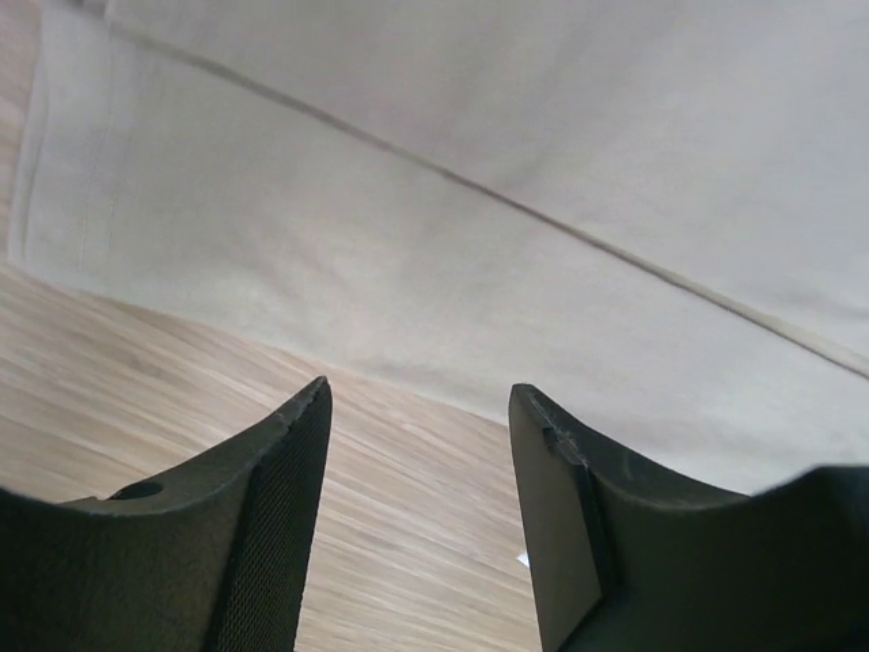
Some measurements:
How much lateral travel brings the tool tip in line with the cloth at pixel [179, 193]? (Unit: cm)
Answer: 8.1 centimeters left
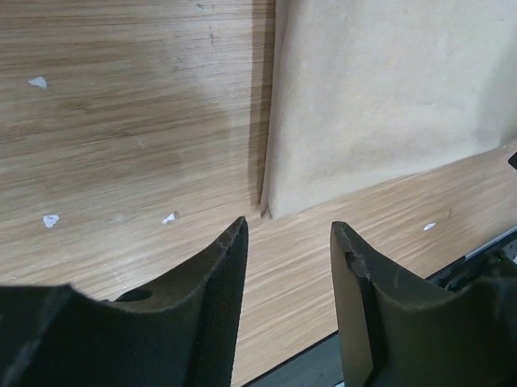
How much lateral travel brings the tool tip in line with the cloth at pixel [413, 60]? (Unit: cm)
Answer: 6.8 centimeters right
